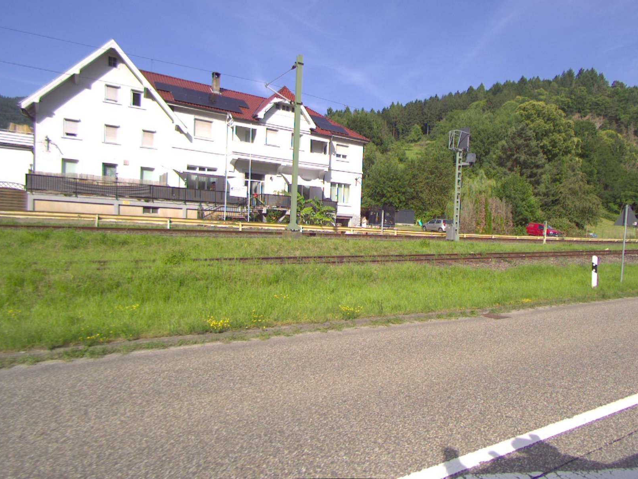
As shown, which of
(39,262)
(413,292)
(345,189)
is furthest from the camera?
(345,189)

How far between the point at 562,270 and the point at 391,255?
689 cm

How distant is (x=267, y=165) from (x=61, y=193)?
15.1 metres

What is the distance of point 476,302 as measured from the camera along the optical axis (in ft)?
27.6

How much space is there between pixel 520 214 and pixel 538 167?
3103 cm

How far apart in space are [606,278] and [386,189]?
43468 millimetres

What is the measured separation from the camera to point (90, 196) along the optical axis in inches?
1017

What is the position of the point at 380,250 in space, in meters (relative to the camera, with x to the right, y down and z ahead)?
(2.58, 0.44, 16.23)

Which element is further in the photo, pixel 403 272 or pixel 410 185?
pixel 410 185

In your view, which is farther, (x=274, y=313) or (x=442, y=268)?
(x=442, y=268)

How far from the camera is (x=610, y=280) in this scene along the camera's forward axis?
39.5 ft

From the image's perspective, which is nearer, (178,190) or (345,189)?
(178,190)

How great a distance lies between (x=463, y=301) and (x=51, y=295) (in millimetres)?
7926

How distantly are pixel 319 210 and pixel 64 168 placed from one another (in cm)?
1831

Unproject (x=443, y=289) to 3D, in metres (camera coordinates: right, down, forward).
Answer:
(3.04, 1.18, 9.38)

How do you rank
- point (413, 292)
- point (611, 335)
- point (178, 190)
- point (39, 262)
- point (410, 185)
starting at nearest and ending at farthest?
point (611, 335)
point (413, 292)
point (39, 262)
point (178, 190)
point (410, 185)

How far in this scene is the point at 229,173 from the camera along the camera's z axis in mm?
30262

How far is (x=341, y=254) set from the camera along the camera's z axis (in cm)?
1372

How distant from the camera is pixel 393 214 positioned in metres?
55.6

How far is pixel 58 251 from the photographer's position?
1174 cm

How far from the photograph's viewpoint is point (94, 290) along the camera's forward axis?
25.1 ft

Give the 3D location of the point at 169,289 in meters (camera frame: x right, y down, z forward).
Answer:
(-2.95, 0.95, 7.96)

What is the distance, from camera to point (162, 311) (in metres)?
6.38
